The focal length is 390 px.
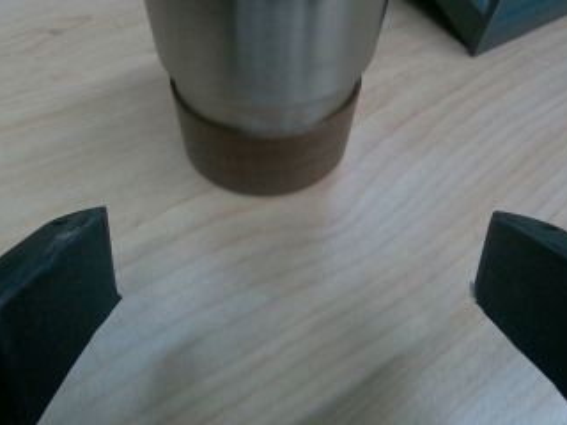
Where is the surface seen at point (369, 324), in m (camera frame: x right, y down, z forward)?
(0.027, 0.036, 0.125)

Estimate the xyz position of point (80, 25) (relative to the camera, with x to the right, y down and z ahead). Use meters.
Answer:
(-0.115, -0.106, 0.210)

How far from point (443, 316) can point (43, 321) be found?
115 millimetres

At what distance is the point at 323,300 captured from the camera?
129 mm

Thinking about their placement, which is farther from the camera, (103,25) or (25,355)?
(103,25)

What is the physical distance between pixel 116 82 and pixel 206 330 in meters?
0.133

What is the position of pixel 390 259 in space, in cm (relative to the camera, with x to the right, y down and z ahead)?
(3.8, 1.7, 13.8)

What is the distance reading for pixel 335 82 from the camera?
11.5 centimetres

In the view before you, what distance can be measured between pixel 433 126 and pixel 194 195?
109 millimetres

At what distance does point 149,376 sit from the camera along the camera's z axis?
113 mm

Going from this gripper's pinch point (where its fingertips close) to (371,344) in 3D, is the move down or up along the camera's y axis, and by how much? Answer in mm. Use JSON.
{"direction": "down", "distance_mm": 34}

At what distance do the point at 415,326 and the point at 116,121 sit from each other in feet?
0.486

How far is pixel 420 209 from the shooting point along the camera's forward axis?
15.0 cm

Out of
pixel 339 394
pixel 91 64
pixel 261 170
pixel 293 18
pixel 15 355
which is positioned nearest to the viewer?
pixel 15 355

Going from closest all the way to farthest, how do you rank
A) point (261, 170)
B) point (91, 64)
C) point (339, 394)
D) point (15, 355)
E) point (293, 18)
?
point (15, 355) → point (293, 18) → point (339, 394) → point (261, 170) → point (91, 64)

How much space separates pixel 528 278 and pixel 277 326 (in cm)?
7.1

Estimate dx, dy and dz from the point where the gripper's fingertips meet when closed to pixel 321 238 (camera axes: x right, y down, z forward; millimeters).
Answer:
(11, 2, 28)

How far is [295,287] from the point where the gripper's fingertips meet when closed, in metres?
0.024

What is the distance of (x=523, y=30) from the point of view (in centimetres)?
21.2

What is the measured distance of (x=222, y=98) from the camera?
4.46 inches

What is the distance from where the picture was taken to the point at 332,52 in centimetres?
10.5

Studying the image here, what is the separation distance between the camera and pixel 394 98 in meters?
0.184

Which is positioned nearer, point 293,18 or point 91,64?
point 293,18

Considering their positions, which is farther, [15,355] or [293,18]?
[293,18]

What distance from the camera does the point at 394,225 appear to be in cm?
14.6

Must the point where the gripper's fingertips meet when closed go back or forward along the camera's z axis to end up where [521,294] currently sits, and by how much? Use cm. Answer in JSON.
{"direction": "back", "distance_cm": 3.3}

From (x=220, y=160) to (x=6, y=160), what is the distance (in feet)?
0.317
